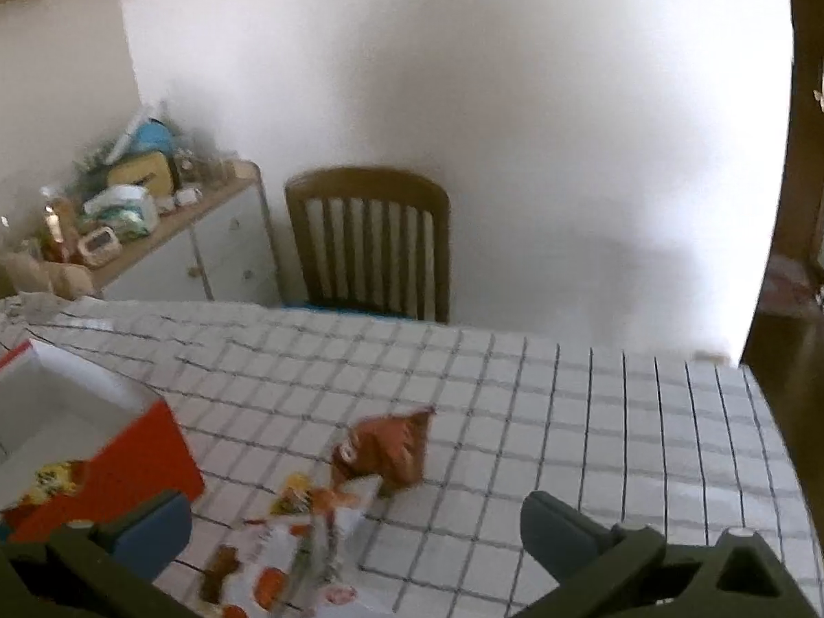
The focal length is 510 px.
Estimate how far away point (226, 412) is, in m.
0.515
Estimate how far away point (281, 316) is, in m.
0.650
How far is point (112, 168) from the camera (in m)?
0.979
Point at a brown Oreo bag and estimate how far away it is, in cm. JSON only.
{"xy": [382, 445], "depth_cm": 37.2}
